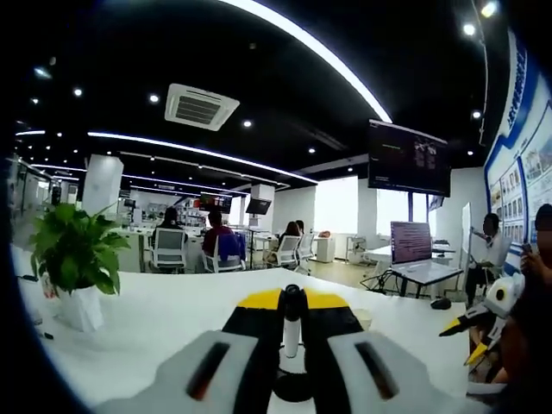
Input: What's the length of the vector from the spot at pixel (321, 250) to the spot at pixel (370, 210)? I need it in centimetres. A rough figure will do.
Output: 173
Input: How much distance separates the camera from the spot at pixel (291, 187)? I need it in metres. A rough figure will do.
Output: 6.17
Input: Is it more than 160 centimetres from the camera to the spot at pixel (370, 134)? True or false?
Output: false
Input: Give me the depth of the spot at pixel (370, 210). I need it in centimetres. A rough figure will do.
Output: 462
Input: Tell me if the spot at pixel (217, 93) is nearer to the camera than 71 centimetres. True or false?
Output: false
